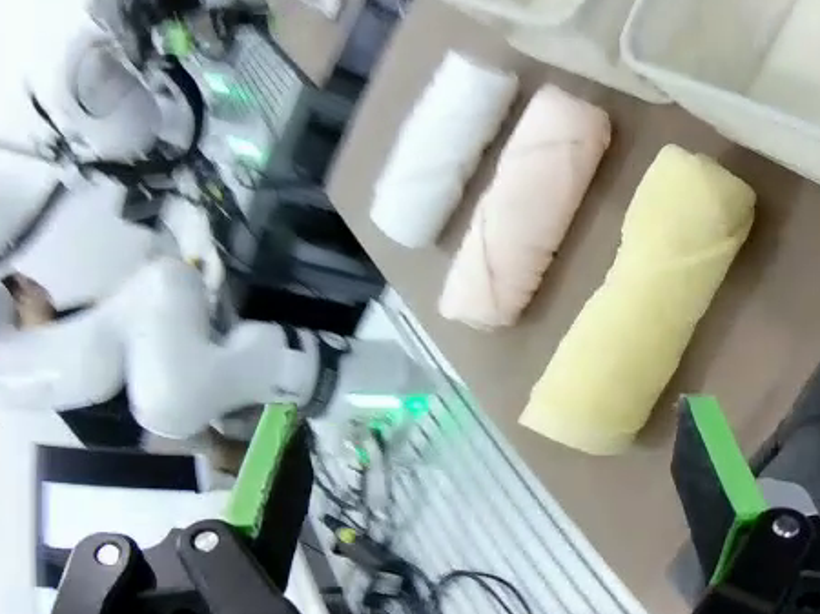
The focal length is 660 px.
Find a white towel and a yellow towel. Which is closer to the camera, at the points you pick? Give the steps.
White towel: pixel (454, 119), depth: about 64.5 cm
Yellow towel: pixel (613, 365), depth: about 42.1 cm
Compare the depths: 42.1 < 64.5
Answer: yellow towel
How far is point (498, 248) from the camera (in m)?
0.544
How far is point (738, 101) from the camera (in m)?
0.320
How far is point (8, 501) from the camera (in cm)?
220.8
